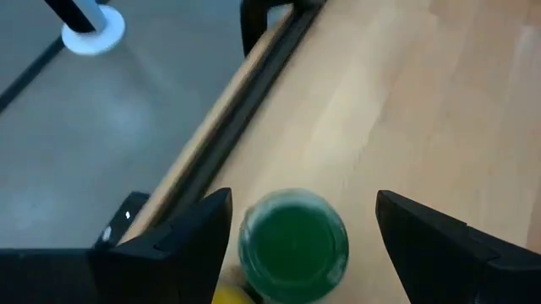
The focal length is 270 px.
### Need to know the nearer one: the point at 116,206 or the point at 186,24.
A) the point at 116,206
B) the point at 186,24
A

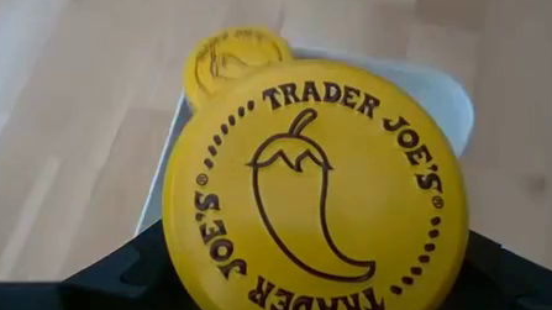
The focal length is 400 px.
### Need to know the nearer one: the point at 382,203 or the point at 431,5.
A) the point at 382,203
B) the point at 431,5
A

